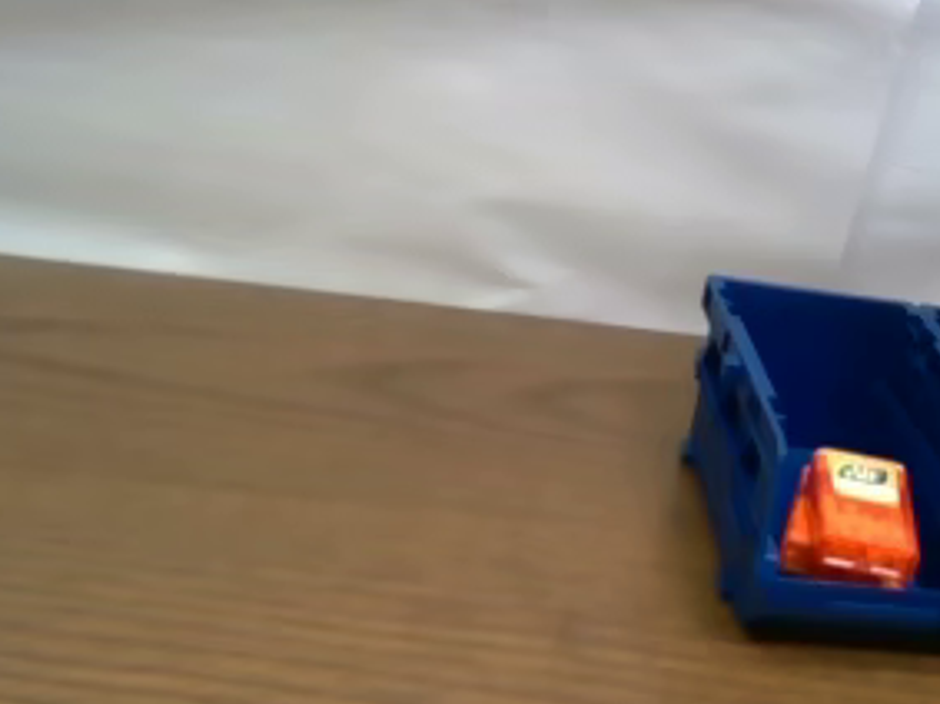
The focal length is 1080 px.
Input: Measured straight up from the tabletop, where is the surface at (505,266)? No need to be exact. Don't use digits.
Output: Four centimetres
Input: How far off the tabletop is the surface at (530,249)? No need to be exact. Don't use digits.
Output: Five centimetres
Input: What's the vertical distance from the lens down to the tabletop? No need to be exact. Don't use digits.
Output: Twenty-five centimetres
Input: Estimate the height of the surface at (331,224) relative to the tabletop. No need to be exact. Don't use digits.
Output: Five centimetres
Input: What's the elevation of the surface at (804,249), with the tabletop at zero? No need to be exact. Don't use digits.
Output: Seven centimetres
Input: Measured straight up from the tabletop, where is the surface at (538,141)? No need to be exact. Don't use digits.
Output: Ten centimetres
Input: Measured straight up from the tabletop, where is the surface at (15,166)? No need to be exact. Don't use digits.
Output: Five centimetres
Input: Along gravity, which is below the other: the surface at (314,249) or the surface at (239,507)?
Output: The surface at (239,507)
